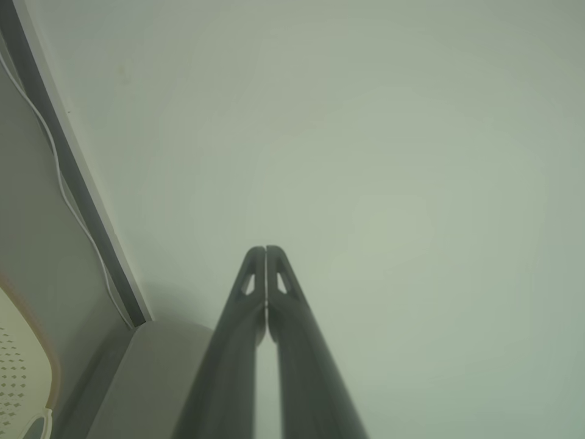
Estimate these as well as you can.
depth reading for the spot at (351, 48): 21.8 inches
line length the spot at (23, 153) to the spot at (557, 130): 42.4 inches
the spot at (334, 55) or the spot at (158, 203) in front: the spot at (334, 55)
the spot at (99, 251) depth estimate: 29.9 inches
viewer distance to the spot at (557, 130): 24.5 inches
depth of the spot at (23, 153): 21.5 inches
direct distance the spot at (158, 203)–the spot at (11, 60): 15.6 inches
